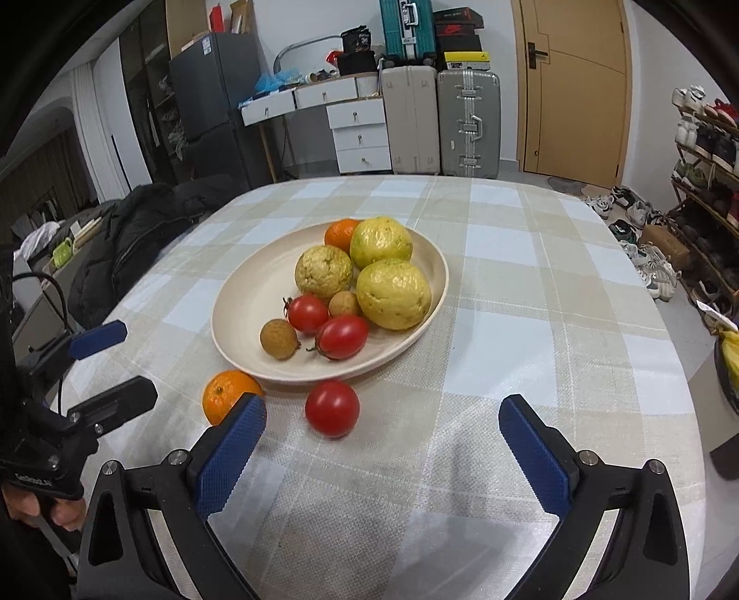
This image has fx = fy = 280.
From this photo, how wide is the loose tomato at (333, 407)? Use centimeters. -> The loose tomato at (333, 407) measures 3.0 cm across.
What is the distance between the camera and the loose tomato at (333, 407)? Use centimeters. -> The camera is separated from the loose tomato at (333, 407) by 13.9 cm.
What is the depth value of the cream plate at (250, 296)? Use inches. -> Looking through the camera, the cream plate at (250, 296) is about 9.7 in away.
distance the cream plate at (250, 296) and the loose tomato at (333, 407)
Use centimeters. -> From the cream plate at (250, 296) to the loose tomato at (333, 407) it is 16.1 cm.
